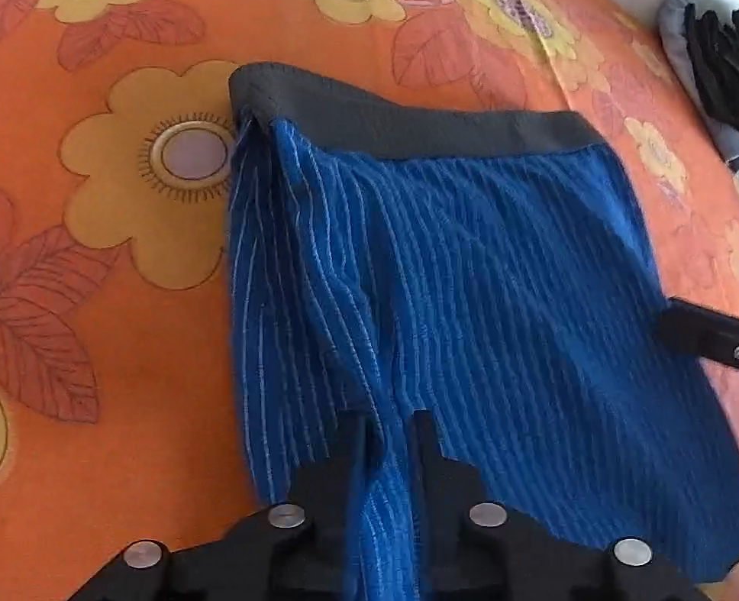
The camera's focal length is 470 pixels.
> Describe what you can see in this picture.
A blue striped garment with a dark grey waistband lies on an orange floral cloth, with part of it between the black jaws of my gripper.
> Which is at less depth: the dark grey waistband at (395,124) or point (586,74)? Reply in plain English.
The dark grey waistband at (395,124), by the look of it.
> What's the depth to point (36,140)? No need to be exact. Answer in a sentence.
That's 14cm.
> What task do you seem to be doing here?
Folding or handling clothing
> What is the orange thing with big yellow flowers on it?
It is a floral-patterned cloth, perhaps a bed cover or tablecloth.
